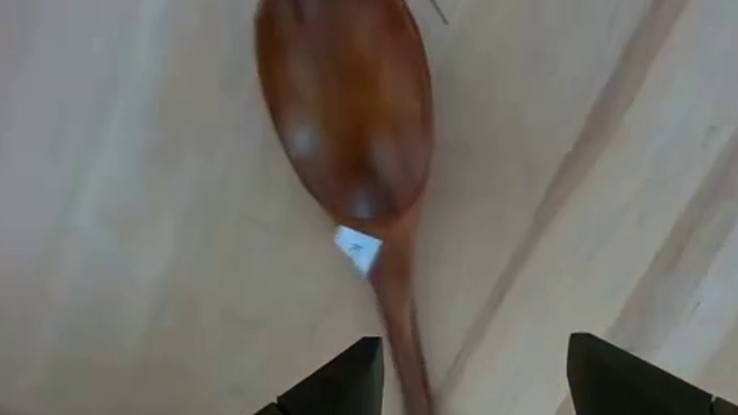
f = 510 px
What's the horizontal offset of the wooden spoon at pixel <345, 76> from the tool tip in this view?
Answer: Maybe 2.9 cm to the left.
How far must you still advance to be level with the wooden spoon at pixel <345, 76>?
Answer: 3.5 cm.
